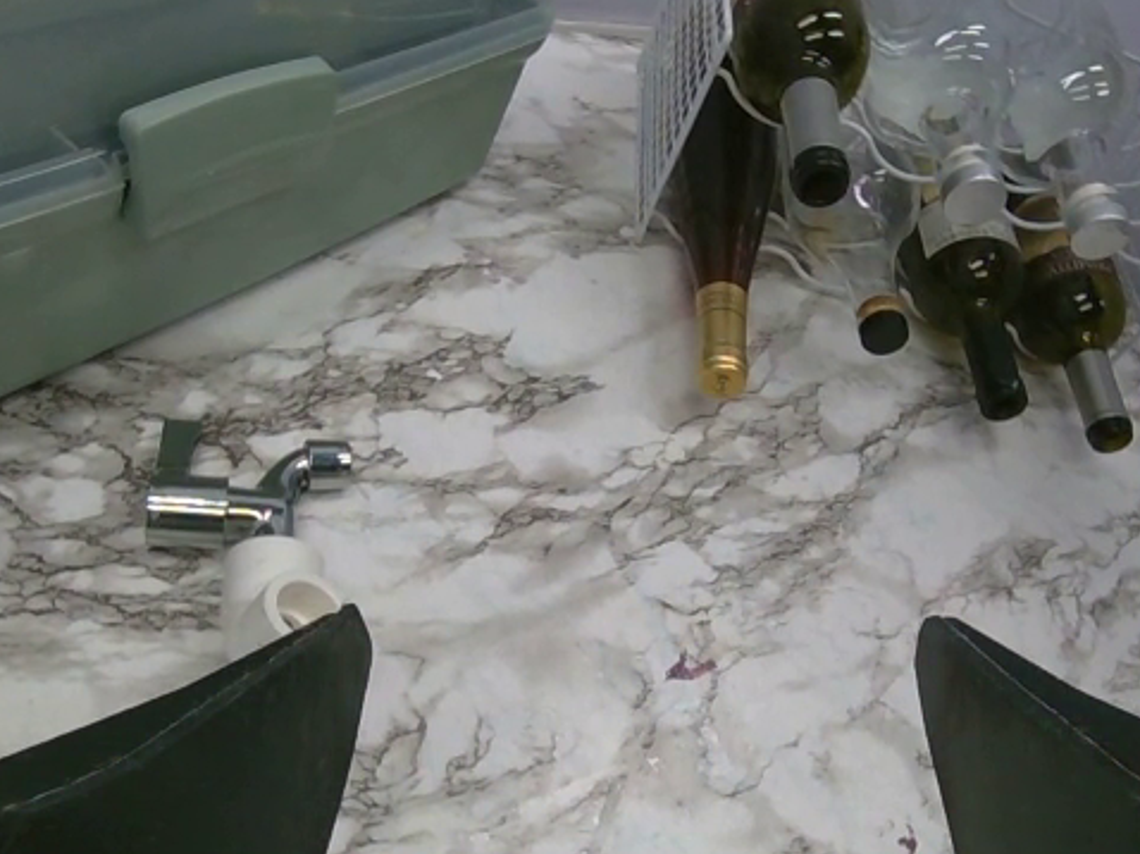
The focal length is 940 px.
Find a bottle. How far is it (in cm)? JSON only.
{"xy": [800, 20], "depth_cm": 48.0}
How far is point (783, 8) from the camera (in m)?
0.482
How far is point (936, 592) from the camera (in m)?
0.535
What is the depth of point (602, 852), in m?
0.384
